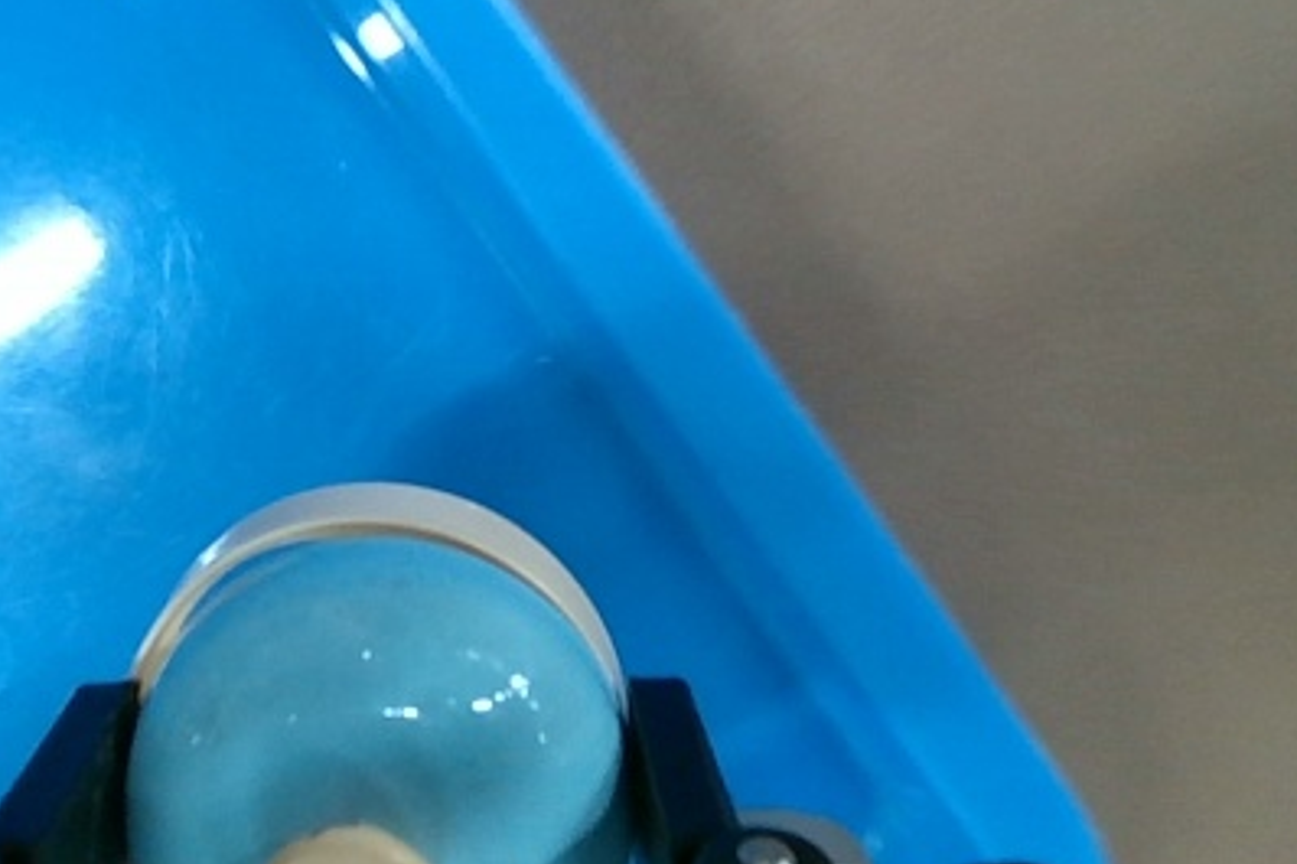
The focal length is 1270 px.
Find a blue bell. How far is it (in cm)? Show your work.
Pixel: (366, 764)
Opposite edges: (128, 767), (620, 767)
Apparent size = 620 - 128 = 492 px
Real size ≈ 5.3 cm
Distance from the camera = focal length * real size / apparent size = 1270 * 5.3 / 492 = 13.7 cm
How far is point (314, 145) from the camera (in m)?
0.190
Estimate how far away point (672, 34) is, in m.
0.183
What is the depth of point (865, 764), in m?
0.187
